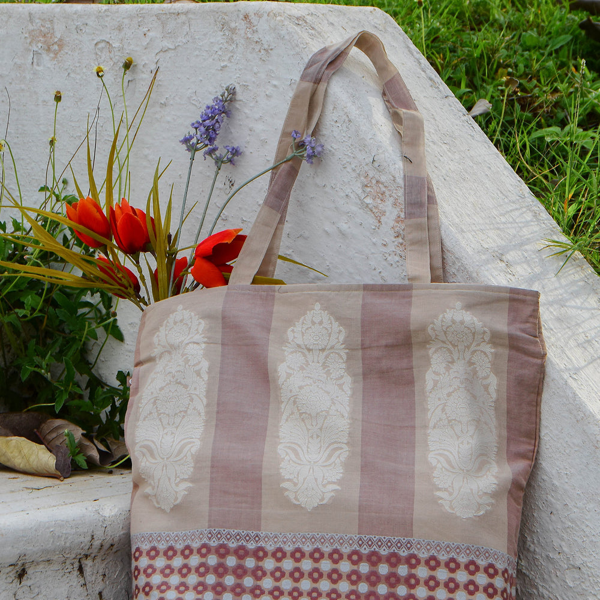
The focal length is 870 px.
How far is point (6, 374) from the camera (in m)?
0.988
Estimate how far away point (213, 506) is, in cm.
71.0
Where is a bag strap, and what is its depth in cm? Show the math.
Location: (288, 171)
Opposite edges: (272, 276), (380, 40)
Size in pixels = √((380 - 272)² + (276 - 40)²) = 260 px
True size ≈ 23.9 cm
Depth = focal length × true size / size in pixels = 870 × 23.9 / 260 = 80.0 cm
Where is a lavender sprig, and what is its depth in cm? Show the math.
Location: (209, 122)
Opposite edges: (190, 151), (234, 86)
Size in pixels = √((234 - 190)² + (151 - 86)²) = 78 px
True size ≈ 7.7 cm
Depth = focal length × true size / size in pixels = 870 × 7.7 / 78 = 85.9 cm
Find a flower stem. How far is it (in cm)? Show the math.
Location: (182, 211)
Opposite edges: (169, 289), (193, 147)
Size in pixels = √((193 - 169)² + (289 - 147)²) = 144 px
True size ≈ 13.8 cm
Depth = focal length × true size / size in pixels = 870 × 13.8 / 144 = 83.4 cm
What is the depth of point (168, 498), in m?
0.717
